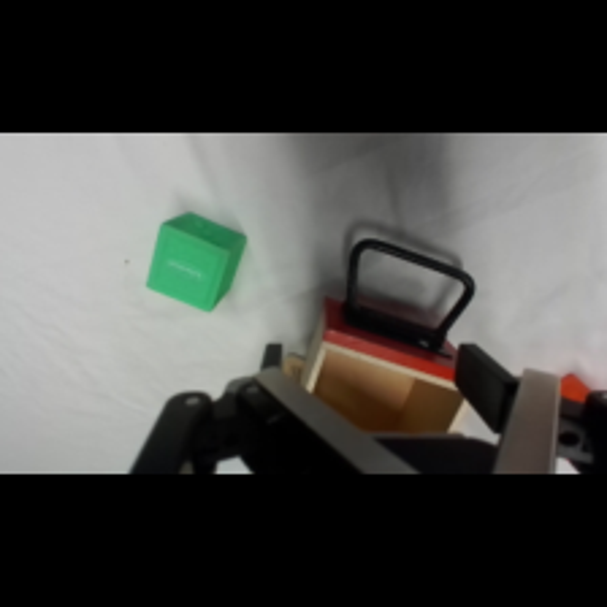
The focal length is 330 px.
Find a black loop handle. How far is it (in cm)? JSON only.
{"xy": [426, 337], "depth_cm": 26.5}
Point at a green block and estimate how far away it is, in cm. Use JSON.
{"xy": [196, 261], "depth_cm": 24.9}
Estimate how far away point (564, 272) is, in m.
0.272
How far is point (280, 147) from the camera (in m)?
0.259
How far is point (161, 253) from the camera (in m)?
0.249
